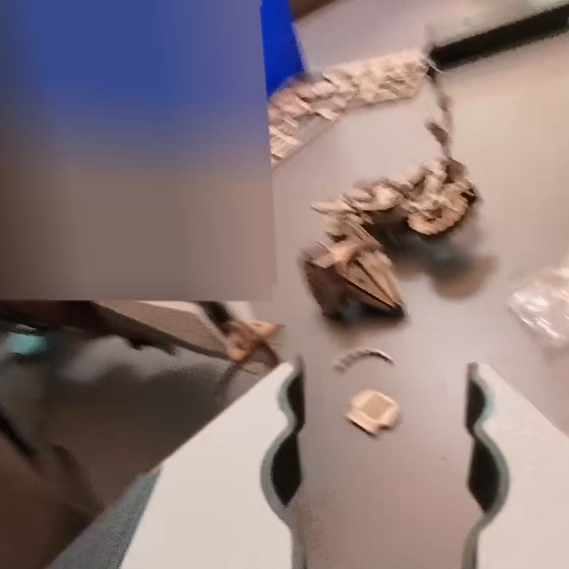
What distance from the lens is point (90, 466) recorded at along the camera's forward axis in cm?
33.5

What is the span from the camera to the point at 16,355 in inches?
18.80

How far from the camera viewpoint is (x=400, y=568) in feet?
0.647

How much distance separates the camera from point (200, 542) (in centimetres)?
7.6

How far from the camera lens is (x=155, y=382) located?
0.371m

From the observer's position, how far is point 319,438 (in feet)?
0.890

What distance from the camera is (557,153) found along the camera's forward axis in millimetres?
371

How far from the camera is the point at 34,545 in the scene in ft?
0.808
